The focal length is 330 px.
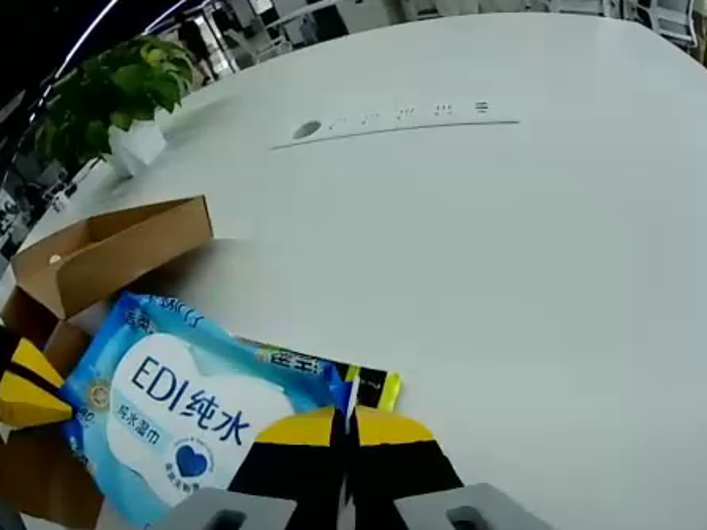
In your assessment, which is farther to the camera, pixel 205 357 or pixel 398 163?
pixel 398 163

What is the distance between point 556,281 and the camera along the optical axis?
165 millimetres

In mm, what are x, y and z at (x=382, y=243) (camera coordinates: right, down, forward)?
(20, -15, 227)

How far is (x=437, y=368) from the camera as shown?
161mm

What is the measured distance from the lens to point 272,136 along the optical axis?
1.373ft

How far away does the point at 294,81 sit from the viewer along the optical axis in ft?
1.899

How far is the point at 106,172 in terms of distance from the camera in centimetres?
79.6

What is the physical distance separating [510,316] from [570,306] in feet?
0.118

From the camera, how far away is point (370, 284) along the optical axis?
0.209m

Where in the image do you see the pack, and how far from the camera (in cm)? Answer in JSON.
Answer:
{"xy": [177, 403], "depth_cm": 12.8}

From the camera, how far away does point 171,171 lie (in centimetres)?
49.6

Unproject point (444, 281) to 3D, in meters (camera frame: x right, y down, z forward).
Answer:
(0.054, 0.010, 0.193)

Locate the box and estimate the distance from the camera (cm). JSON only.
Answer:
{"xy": [114, 254], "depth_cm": 18.4}

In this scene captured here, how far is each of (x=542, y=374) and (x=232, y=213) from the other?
0.994ft

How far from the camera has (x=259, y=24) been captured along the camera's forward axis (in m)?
4.192

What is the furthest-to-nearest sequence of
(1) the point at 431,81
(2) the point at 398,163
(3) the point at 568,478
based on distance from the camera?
1. (1) the point at 431,81
2. (2) the point at 398,163
3. (3) the point at 568,478

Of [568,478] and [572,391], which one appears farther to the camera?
[572,391]

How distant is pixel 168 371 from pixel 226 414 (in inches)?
1.63

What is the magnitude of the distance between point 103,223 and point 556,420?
20.13 inches

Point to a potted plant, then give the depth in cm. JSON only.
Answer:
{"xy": [114, 87], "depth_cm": 43.4}
